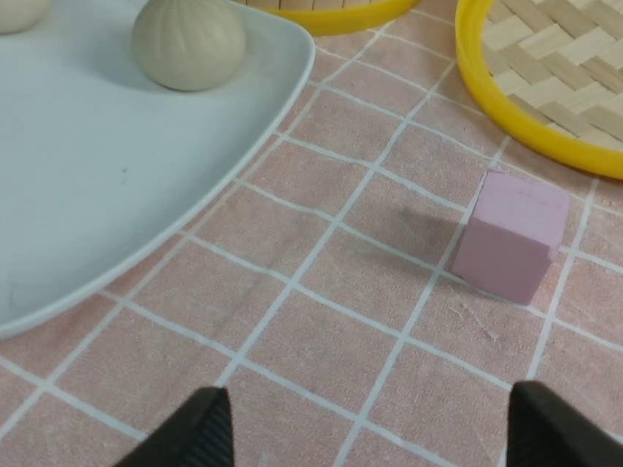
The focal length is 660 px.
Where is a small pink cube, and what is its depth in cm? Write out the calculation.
Pixel: (513, 233)
Endpoints: (491, 292), (534, 182)
Size in the image = √((534 - 491)² + (292 - 182)²) = 118 px
Actual size ≈ 4.8 cm
Depth = focal length · actual size / size in the image = 660 · 4.8 / 118 = 26.8 cm
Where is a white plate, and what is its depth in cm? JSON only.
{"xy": [44, 163], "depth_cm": 27.9}
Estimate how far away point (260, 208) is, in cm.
28.5
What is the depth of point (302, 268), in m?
0.264
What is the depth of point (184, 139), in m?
0.301
